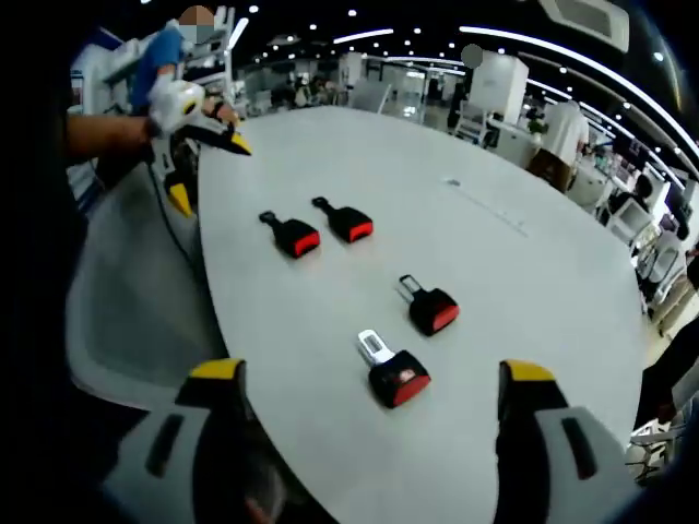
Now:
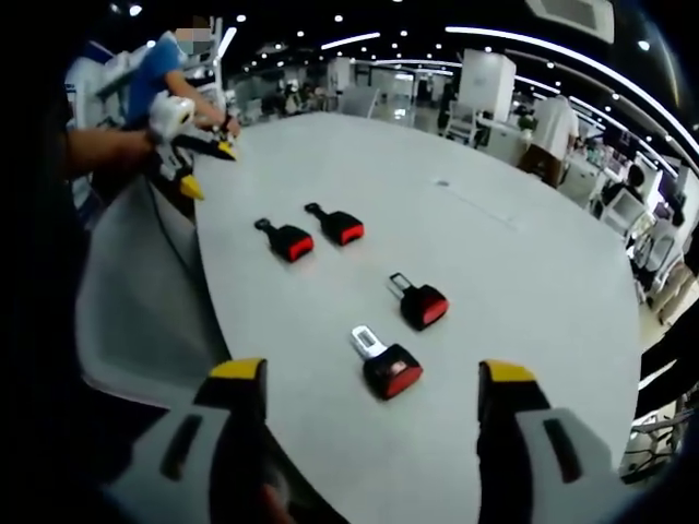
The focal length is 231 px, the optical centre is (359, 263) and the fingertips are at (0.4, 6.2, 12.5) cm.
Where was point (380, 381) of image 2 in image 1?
[386, 388]
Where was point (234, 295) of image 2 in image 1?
[235, 291]
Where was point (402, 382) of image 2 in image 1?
[409, 391]
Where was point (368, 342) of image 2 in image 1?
[375, 347]
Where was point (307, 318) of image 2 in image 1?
[311, 319]
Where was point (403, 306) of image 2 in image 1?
[412, 310]
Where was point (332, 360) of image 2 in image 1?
[336, 366]
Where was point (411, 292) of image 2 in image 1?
[420, 295]
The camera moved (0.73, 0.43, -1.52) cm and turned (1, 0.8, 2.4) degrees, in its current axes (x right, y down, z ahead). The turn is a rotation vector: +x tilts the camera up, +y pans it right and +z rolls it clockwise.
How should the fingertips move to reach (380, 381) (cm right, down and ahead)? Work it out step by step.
Match in image 1: (386, 388)
Lens distortion: too large to triangulate
Depth ~ 20.8 cm
Right of the camera ~ 2.1 cm
Down from the camera ~ 11.6 cm
Offset = (right, down, depth) - fingertips = (2.1, 11.6, 20.8) - (0.4, 6.2, 12.5) = (1.7, 5.4, 8.3) cm
Between the fingers? no
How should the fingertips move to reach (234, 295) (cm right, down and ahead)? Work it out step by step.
Match in image 1: (235, 291)
Lens distortion: too large to triangulate
Depth ~ 30.5 cm
Right of the camera ~ -18.5 cm
Down from the camera ~ 4.6 cm
Offset = (right, down, depth) - fingertips = (-18.5, 4.6, 30.5) - (0.4, 6.2, 12.5) = (-18.9, -1.6, 18.0) cm
Between the fingers? no
